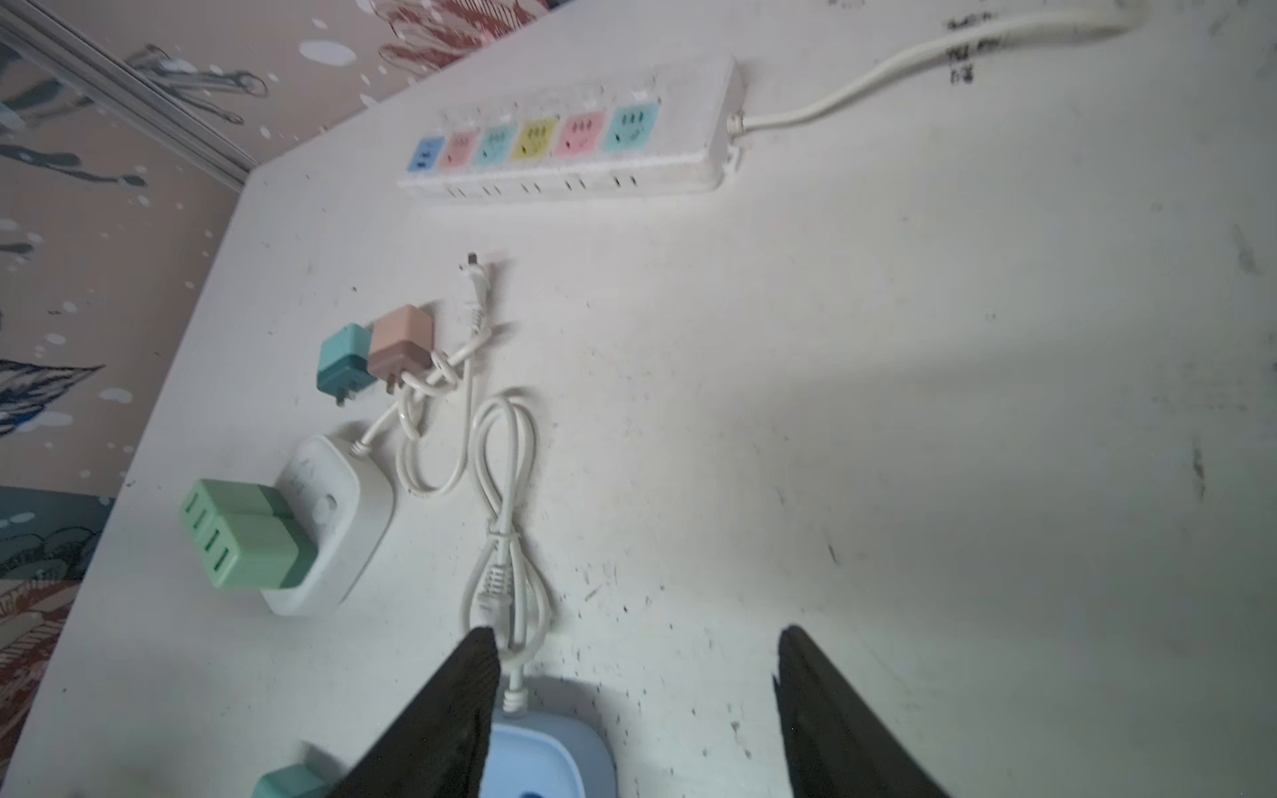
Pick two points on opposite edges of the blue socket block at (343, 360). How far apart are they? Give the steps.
Physical size ≈ 4.8 cm
Endpoints: (328, 339), (364, 387)
Apparent size = √((364 − 328)² + (387 − 339)²) = 60 px
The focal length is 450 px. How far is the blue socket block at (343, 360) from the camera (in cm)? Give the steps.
Distance = focal length × physical size ÷ apparent size = 450 × 4.8 ÷ 60 = 36.0 cm
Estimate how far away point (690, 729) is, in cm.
19.8
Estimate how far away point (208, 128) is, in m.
0.634
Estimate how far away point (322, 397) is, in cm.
39.6
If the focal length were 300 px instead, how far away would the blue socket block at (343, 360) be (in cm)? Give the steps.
Distance = focal length × physical size ÷ apparent size = 300 × 4.8 ÷ 60 = 24.0 cm
